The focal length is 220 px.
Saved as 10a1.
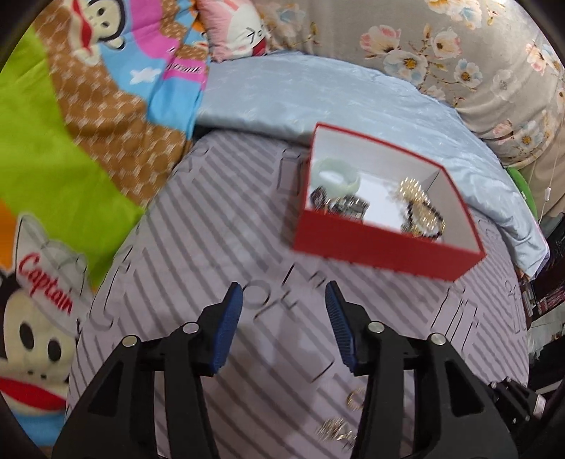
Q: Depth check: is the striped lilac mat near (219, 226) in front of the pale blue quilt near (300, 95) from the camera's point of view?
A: Yes
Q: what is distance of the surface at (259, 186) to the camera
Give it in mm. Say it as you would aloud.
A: Two hundred sixty-nine millimetres
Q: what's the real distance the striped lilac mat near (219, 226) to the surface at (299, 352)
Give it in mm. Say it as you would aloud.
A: One hundred forty-eight millimetres
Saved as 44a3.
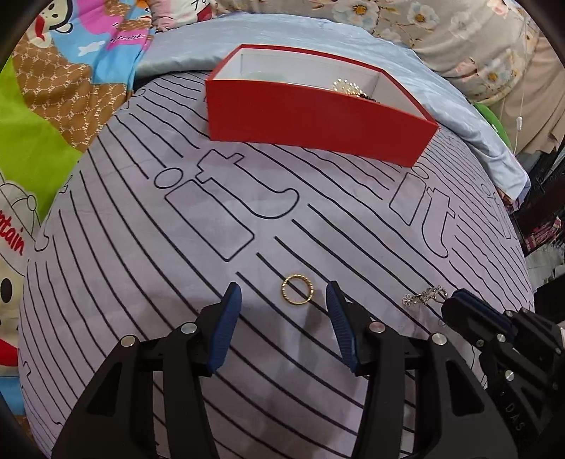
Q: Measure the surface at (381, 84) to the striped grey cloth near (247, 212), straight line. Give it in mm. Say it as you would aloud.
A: Three hundred six millimetres
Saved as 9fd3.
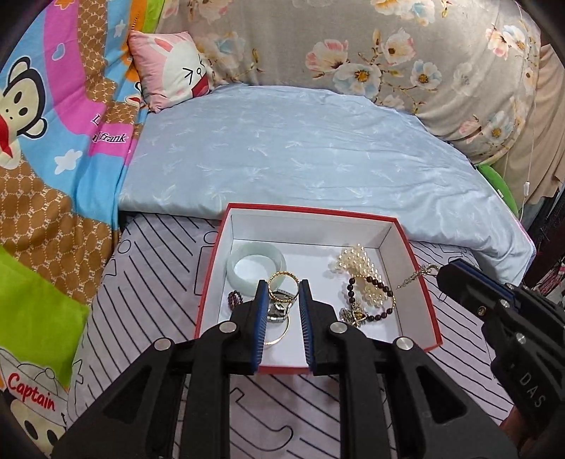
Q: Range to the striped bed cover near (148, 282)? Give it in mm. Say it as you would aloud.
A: Two hundred thirty-three millimetres
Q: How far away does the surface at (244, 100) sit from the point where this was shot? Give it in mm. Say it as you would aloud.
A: Six hundred eighty-eight millimetres
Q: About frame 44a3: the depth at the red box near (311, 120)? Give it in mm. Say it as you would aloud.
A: One hundred seventy-six millimetres
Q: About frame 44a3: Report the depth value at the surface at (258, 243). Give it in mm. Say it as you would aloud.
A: One hundred forty-seven millimetres
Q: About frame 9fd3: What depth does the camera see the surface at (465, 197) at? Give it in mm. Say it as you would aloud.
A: Four hundred thirty-nine millimetres
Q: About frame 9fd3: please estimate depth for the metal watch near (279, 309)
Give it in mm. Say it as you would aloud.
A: Two hundred twenty-five millimetres
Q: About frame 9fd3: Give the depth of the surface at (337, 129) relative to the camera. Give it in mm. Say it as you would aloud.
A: Five hundred seventy-eight millimetres
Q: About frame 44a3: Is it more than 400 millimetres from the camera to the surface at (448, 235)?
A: No
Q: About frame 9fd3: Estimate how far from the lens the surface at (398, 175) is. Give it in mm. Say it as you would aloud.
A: Four hundred thirty-four millimetres
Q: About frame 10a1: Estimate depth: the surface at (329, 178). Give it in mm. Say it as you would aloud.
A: Three hundred two millimetres
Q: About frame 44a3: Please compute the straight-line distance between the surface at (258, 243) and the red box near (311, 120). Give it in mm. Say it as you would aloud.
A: One hundred eighteen millimetres
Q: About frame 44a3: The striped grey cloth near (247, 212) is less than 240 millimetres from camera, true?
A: Yes
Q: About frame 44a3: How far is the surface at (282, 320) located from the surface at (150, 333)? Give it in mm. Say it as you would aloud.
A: Eighty-five millimetres
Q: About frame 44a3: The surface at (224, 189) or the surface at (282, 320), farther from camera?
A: The surface at (224, 189)
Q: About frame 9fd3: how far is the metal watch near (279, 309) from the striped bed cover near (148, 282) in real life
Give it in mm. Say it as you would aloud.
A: One hundred sixty-eight millimetres
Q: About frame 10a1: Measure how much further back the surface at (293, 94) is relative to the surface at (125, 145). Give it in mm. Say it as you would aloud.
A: One hundred forty-nine millimetres
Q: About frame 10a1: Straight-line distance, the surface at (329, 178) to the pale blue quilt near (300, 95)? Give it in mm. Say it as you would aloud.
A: Two hundred forty-eight millimetres
